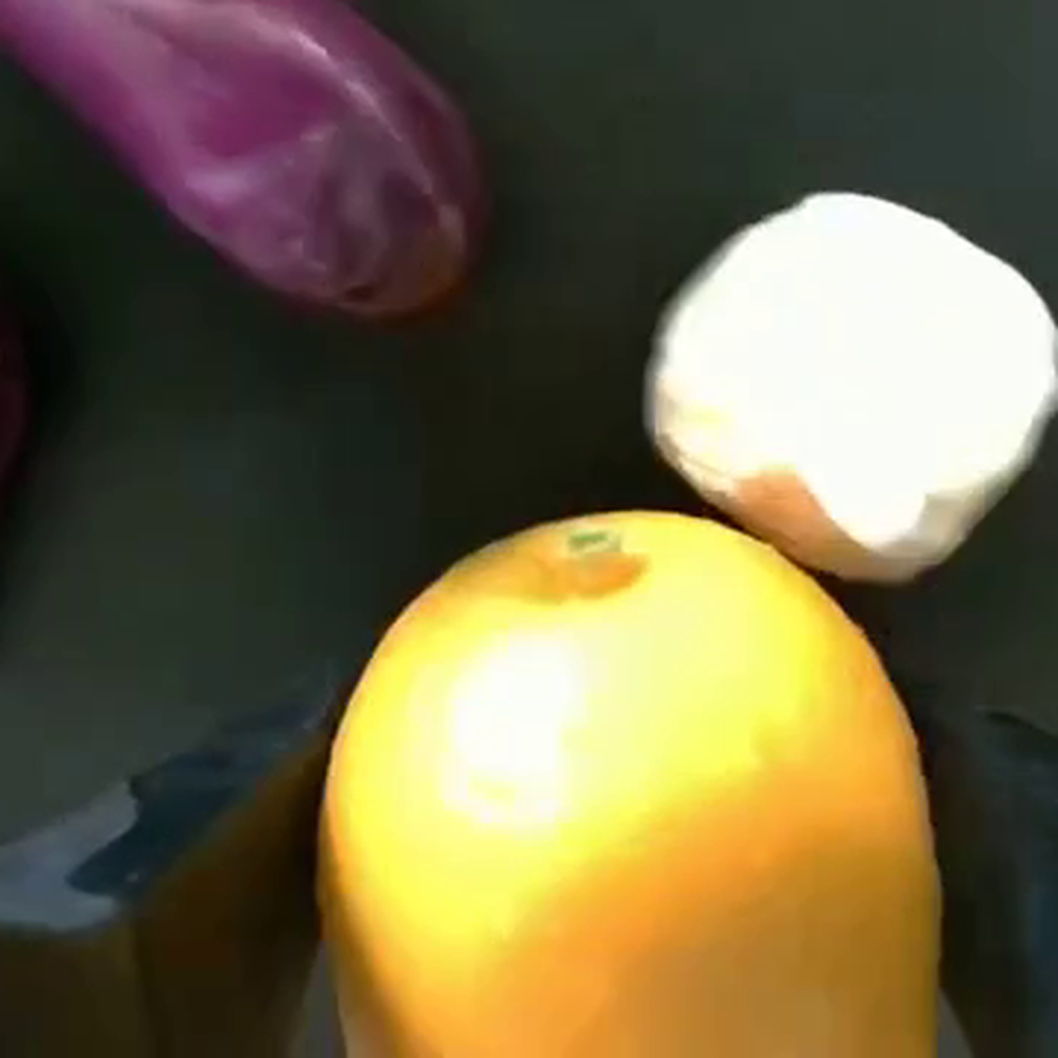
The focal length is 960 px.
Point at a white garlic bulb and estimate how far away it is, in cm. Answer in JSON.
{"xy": [856, 362], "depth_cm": 8.0}
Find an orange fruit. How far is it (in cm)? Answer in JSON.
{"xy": [627, 877], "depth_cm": 7.0}
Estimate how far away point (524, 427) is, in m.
0.12
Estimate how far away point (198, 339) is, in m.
0.12
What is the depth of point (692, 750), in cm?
7.3
